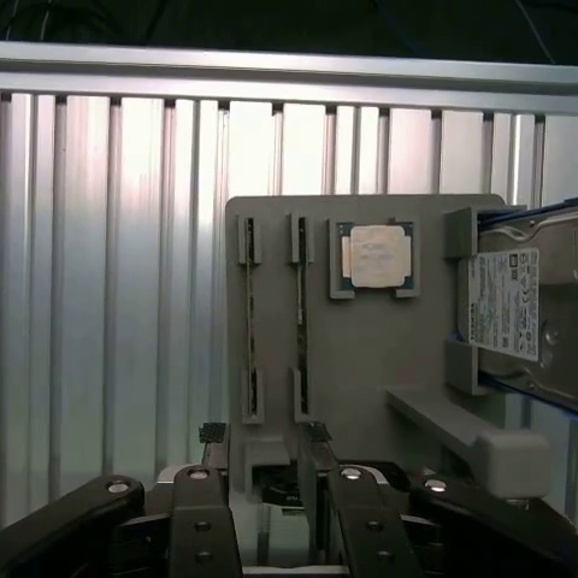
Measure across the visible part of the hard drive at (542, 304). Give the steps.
True size ≈ 10.3 cm
Endpoints: (542, 208), (542, 399)
Apparent size = 399 - 208 = 191 px
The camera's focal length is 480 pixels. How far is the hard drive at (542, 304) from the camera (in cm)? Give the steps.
Depth = focal length * true size / apparent size = 480 * 10.3 / 191 = 25.9 cm
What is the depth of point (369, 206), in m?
0.34
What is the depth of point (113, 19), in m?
1.15
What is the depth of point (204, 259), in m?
0.35
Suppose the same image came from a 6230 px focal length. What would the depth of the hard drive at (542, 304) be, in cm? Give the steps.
Depth = focal length * true size / apparent size = 6230 * 10.3 / 191 = 336.0 cm
